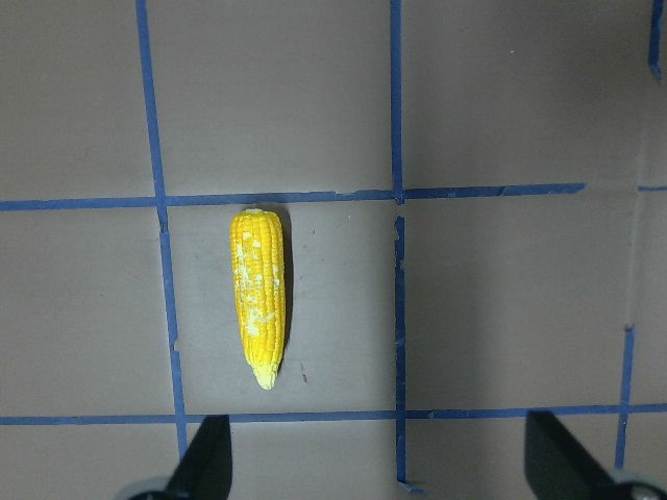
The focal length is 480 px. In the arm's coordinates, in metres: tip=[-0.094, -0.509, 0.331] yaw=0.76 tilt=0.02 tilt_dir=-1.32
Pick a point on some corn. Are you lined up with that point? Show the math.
Corn: at (255, 231)
Spot straight below the gripper: (354, 265)
Error right in the image ≈ -0.089 m
Error up in the image ≈ 0.041 m
Image right, in the arm's axes = (cos(yaw), sin(yaw)) = (cos(0.76), sin(0.76)) = (0.725, 0.689)
Image up, in the arm's axes = (-sin(yaw), cos(yaw)) = (-0.689, 0.725)
Move = error right × image right + error up × image up = -0.089 × (0.725, 0.689) + 0.041 × (-0.689, 0.725) = (-0.093, -0.032) m
New position = tip + move = (-0.094, -0.509) + (-0.093, -0.032) = (-0.187, -0.541) m
Length of the move = √((-0.093)² + (-0.032)²) = 0.098 m
Lined up (within 0.02 m)? 0.098 ≥ 0.02, so no
